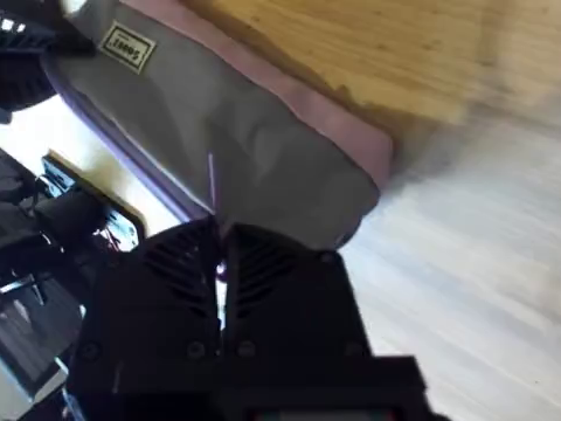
Range to the small sewn label at 127,47? Reply in plain English. -> That's 10 inches.
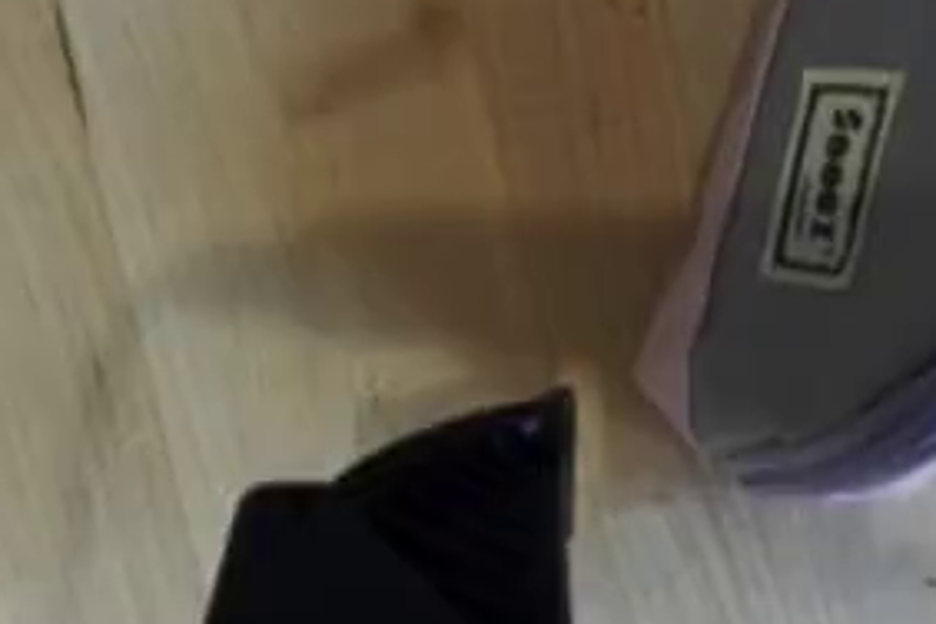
Range to the small label at 844,101? Reply in plain English. -> That's 9 inches.
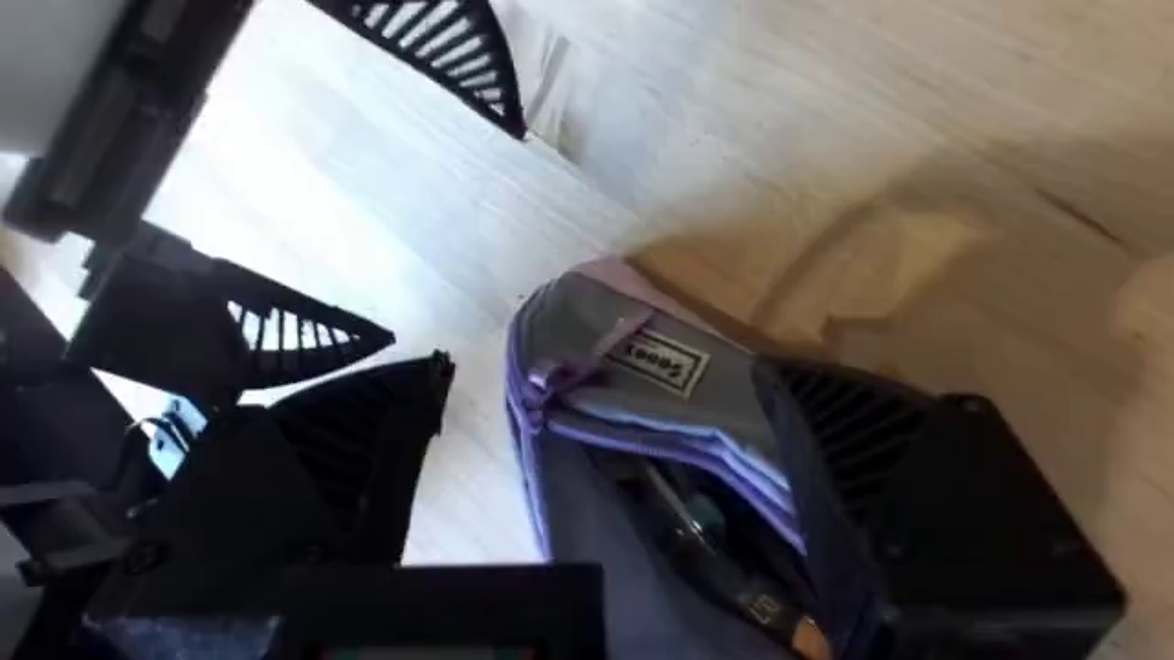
Range to the small sewn label at 653,356? Reply in plain English. -> That's 10 inches.
